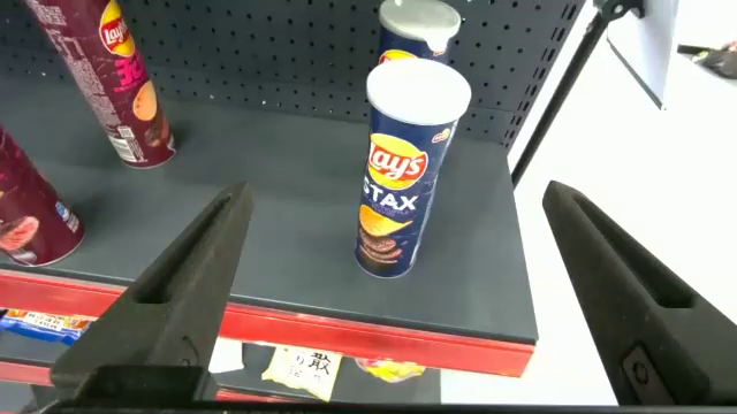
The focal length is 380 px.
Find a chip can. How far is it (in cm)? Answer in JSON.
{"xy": [83, 23], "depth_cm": 32.1}
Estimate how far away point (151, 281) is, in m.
0.08
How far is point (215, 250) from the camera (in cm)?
9.3
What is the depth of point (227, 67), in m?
0.51
